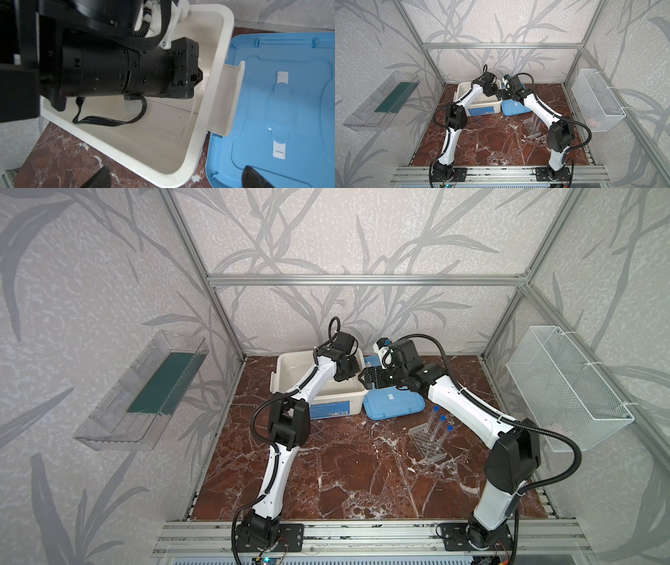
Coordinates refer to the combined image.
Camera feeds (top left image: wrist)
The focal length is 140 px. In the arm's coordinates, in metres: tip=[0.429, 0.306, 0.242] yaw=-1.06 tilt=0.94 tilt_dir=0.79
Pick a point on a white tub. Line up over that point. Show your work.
White tub: at (174, 181)
Spot straight below the gripper: (192, 166)
Error right in the picture ≈ -0.020 m
Error up in the picture ≈ -0.014 m
Picture right, in the arm's axes = (cos(yaw), sin(yaw)) = (cos(-1.06), sin(-1.06)) = (0.489, -0.872)
Picture up, in the arm's axes = (-sin(yaw), cos(yaw)) = (0.872, 0.489)
Move = error right × picture right + error up × picture up = -0.020 × (0.489, -0.872) + (-0.014) × (0.872, 0.489) = (-0.022, 0.011) m
Target = tip + move = (0.429, 0.306) + (-0.022, 0.011) = (0.407, 0.317) m
Length of the move = √((-0.022)² + 0.011²) = 0.025 m
Lined up before moving (within 0.02 m)? 0.025 ≥ 0.02, so no
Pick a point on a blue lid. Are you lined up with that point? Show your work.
Blue lid: at (291, 118)
Spot straight below the gripper: (192, 166)
Error right in the picture ≈ 0.160 m
Error up in the picture ≈ 0.071 m
Picture right, in the arm's axes = (cos(yaw), sin(yaw)) = (cos(-1.06), sin(-1.06)) = (0.489, -0.872)
Picture up, in the arm's axes = (-sin(yaw), cos(yaw)) = (0.872, 0.489)
Move = error right × picture right + error up × picture up = 0.160 × (0.489, -0.872) + 0.071 × (0.872, 0.489) = (0.140, -0.105) m
Target = tip + move = (0.429, 0.306) + (0.140, -0.105) = (0.569, 0.201) m
Length of the move = √(0.140² + (-0.105)²) = 0.175 m
Lined up (within 0.02 m)? 0.175 ≥ 0.02, so no
